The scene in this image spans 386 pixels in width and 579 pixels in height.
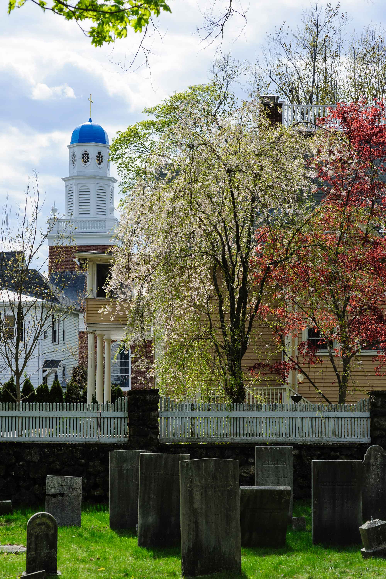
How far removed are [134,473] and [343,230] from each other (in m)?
8.61

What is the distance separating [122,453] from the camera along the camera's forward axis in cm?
1923

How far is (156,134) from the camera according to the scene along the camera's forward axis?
60812 mm

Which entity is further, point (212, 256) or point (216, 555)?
point (212, 256)

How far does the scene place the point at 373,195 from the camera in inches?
1058

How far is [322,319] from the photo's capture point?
1013 inches

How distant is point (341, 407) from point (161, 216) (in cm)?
490

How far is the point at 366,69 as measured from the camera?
61687 millimetres

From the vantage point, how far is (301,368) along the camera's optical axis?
30359 millimetres

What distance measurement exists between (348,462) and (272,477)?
3003 millimetres

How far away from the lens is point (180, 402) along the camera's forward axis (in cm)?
2442

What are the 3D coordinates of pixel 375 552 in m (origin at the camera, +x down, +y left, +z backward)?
(3.06, -2.12, -14.63)

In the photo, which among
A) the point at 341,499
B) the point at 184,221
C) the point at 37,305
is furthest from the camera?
the point at 37,305

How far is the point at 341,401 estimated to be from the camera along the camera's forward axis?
2639 centimetres

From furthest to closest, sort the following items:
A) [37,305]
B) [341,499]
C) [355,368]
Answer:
1. [37,305]
2. [355,368]
3. [341,499]

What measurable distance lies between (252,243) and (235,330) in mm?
1833

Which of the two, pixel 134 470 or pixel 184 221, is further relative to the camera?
pixel 184 221

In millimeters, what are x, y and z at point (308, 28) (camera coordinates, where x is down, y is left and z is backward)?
(-12846, -5654, -61937)

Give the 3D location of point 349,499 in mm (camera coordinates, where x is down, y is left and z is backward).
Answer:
(2721, -2024, -16344)

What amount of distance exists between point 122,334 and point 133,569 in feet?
93.6

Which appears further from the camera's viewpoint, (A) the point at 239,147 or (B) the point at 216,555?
(A) the point at 239,147

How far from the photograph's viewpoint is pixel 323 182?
38.3 metres

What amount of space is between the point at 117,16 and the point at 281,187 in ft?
43.3
